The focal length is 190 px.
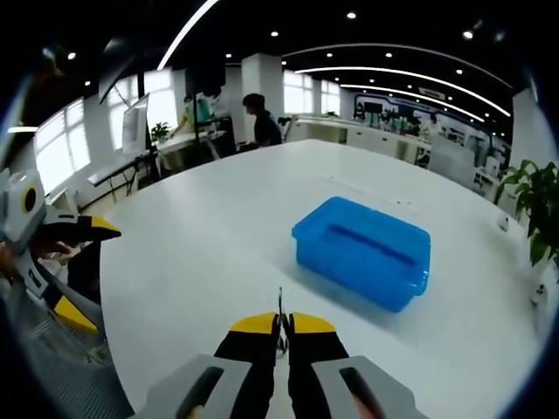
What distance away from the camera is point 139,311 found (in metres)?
0.166

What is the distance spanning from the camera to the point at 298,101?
15.176 feet

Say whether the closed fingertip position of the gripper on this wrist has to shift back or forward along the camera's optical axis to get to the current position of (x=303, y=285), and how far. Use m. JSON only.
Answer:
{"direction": "forward", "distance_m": 0.089}

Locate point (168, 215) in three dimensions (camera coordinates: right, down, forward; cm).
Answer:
(-25.4, -1.7, 35.7)

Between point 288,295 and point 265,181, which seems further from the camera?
point 265,181

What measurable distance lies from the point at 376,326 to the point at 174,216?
0.406 m

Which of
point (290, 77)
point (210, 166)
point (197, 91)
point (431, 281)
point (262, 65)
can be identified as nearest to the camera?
point (431, 281)

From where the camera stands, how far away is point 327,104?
16.250ft

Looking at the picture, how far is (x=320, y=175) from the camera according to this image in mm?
515

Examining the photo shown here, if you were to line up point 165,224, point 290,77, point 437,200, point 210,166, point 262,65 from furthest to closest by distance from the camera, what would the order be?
point 290,77, point 262,65, point 210,166, point 437,200, point 165,224

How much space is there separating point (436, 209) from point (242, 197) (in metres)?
0.498

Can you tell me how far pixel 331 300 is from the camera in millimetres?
193

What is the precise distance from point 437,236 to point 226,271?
0.391 m

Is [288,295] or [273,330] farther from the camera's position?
[288,295]

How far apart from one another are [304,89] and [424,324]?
608.0cm

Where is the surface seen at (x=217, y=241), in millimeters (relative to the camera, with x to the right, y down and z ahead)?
(-103, 30, 284)

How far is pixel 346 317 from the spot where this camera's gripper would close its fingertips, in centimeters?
9.1

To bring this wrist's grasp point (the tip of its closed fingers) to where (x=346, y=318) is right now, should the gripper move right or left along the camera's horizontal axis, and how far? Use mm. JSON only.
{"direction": "right", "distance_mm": 66}

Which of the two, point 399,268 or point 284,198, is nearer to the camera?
point 399,268

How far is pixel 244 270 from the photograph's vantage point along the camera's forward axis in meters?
0.236

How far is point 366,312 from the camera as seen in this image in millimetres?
174

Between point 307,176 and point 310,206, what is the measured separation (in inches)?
6.82

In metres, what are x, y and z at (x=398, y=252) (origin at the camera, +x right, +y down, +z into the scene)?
(0.179, 0.046, 0.241)

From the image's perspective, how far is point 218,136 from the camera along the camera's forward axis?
195.7 cm

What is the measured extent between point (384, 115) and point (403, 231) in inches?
217.93

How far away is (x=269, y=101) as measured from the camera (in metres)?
3.379

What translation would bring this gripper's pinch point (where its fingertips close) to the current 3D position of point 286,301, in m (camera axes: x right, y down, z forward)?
(0.002, 0.028, 0.070)
